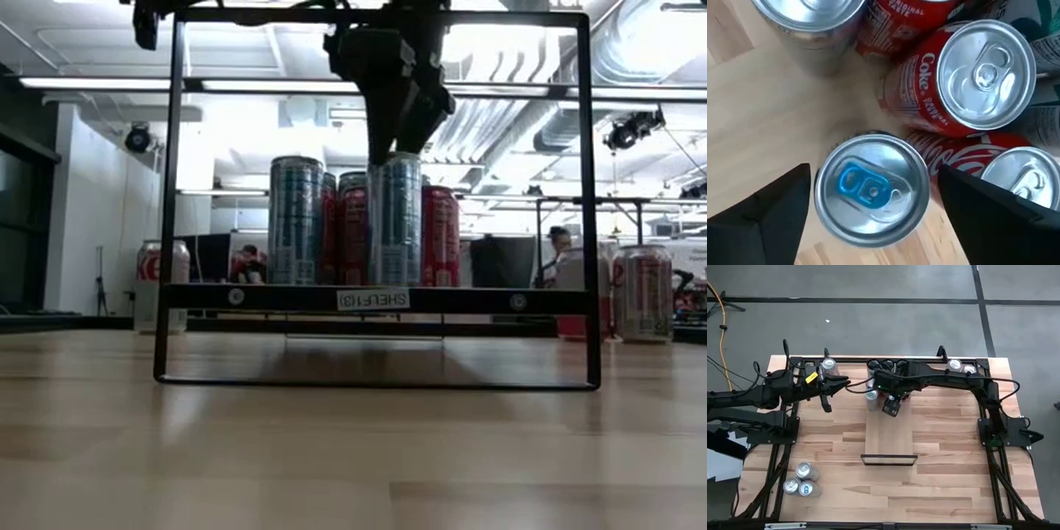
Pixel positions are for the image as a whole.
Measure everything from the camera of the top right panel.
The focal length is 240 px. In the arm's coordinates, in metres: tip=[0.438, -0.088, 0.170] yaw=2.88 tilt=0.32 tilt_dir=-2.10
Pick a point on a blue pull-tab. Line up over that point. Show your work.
Blue pull-tab: at (870, 186)
Where the gripper would land: (880, 173)
Gap right in the image ~ -0.005 m
Gap up in the image ~ -0.004 m
Image right, in the arm's axes = (cos(yaw), sin(yaw)) = (cos(2.88), sin(2.88)) = (-0.966, 0.259)
Image up, in the arm's axes = (-sin(yaw), cos(yaw)) = (-0.259, -0.966)
Move = gap right * image right + gap up * image up = -0.005 * (-0.966, 0.259) + (-0.004) * (-0.259, -0.966) = (0.006, 0.003) m
Goal = tip + move = (0.438, -0.088) + (0.006, 0.003) = (0.444, -0.085) m
Distance to move = sqrt(0.006**2 + 0.003**2) = 0.007 m
Already lined up (within 0.02 m)? 0.007 < 0.02, so yes
